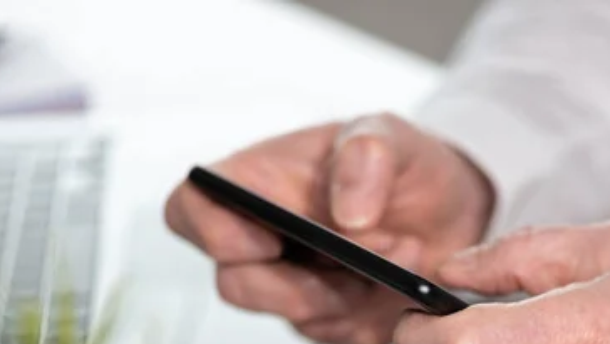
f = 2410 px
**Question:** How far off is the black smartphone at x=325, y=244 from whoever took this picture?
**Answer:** approx. 905 mm

